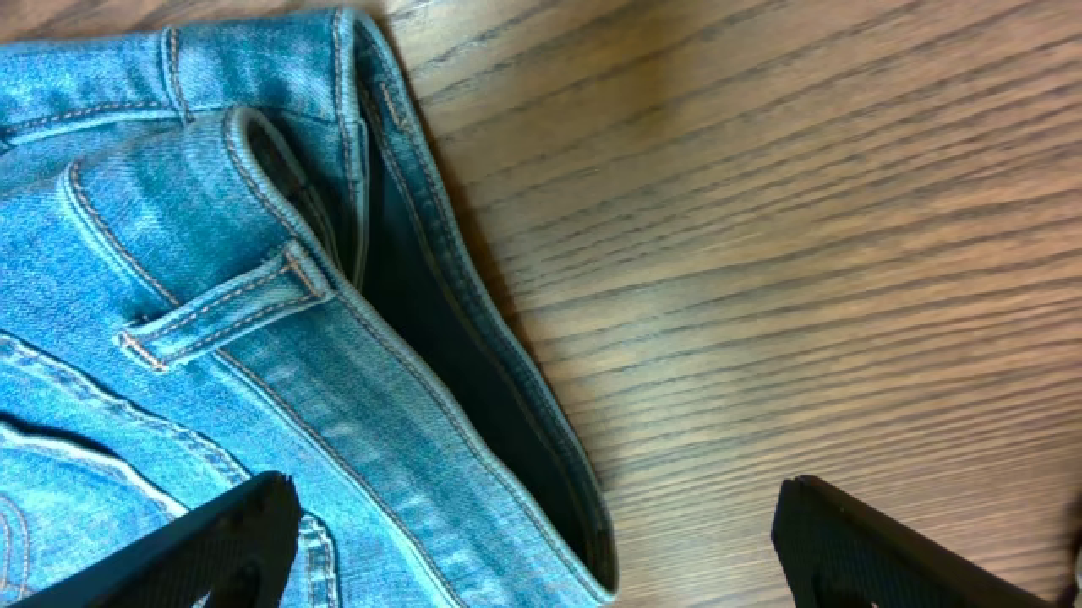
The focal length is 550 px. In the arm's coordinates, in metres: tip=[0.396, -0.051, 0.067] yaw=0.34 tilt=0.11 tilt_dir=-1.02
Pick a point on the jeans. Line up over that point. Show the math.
Jeans: pixel (254, 328)
Going straight down, the gripper lands at: (531, 292)
Offset right in the picture ≈ -0.057 m
Offset up in the picture ≈ 0.016 m (as if seen from straight overhead; perspective puts the point's pixel below the landing spot)
Picture right, in the arm's axes = (cos(yaw), sin(yaw)) = (cos(0.34), sin(0.34)) = (0.943, 0.333)
Picture up, in the arm's axes = (-sin(yaw), cos(yaw)) = (-0.333, 0.943)
Move = offset right × picture right + offset up × picture up = -0.057 × (0.943, 0.333) + 0.016 × (-0.333, 0.943) = (-0.059, -0.004) m
Goal = tip + move = (0.396, -0.051) + (-0.059, -0.004) = (0.337, -0.055) m
Distance to move = √((-0.059)² + (-0.004)²) = 0.059 m
Lined up before moving (within 0.02 m)? 0.059 ≥ 0.02, so no
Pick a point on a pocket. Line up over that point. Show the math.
Pocket: pixel (80, 505)
Going straight down, the gripper lands at: (531, 292)
Offset right in the picture ≈ -0.133 m
Offset up in the picture ≈ -0.055 m
Picture right, in the arm's axes = (cos(yaw), sin(yaw)) = (cos(0.34), sin(0.34)) = (0.943, 0.333)
Picture up, in the arm's axes = (-sin(yaw), cos(yaw)) = (-0.333, 0.943)
Move = offset right × picture right + offset up × picture up = -0.133 × (0.943, 0.333) + (-0.055) × (-0.333, 0.943) = (-0.107, -0.096) m
Goal = tip + move = (0.396, -0.051) + (-0.107, -0.096) = (0.289, -0.147) m
Distance to move = √((-0.107)² + (-0.096)²) = 0.144 m
Lined up before moving (within 0.02 m)? 0.144 ≥ 0.02, so no
